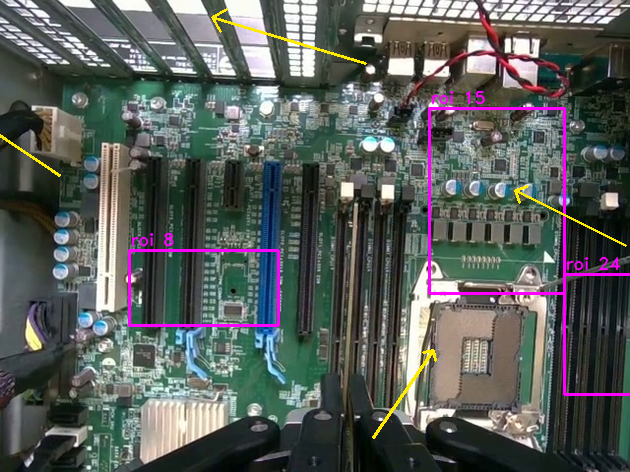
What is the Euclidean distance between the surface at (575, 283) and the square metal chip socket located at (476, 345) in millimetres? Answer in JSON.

{"result_mm": 65}

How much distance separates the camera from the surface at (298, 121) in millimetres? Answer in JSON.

{"result_mm": 212}

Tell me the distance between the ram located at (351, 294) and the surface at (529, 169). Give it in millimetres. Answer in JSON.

{"result_mm": 121}

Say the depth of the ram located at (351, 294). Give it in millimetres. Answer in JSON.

{"result_mm": 211}

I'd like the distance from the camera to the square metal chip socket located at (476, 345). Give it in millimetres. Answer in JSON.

{"result_mm": 215}

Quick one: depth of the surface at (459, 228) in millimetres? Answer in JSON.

{"result_mm": 209}

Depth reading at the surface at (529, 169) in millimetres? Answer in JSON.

{"result_mm": 214}

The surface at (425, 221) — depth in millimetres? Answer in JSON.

{"result_mm": 214}

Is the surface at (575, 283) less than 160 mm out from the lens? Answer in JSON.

{"result": false}

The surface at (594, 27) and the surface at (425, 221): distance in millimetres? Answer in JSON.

{"result_mm": 117}

